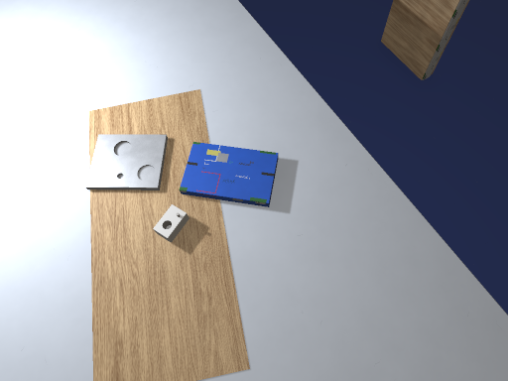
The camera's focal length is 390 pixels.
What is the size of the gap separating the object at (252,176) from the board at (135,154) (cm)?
5 cm.
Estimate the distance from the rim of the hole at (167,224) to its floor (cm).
3 cm.
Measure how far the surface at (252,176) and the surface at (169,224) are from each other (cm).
20 cm.
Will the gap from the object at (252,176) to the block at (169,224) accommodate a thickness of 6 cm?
No.
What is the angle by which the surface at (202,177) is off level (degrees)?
0 deg.
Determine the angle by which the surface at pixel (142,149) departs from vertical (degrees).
90 deg.
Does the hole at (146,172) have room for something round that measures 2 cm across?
Yes.
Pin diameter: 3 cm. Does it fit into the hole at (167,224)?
No.
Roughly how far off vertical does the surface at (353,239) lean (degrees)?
90 deg.
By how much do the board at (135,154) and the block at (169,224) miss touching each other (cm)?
6 cm.
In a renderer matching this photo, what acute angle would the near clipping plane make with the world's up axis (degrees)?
64 deg.
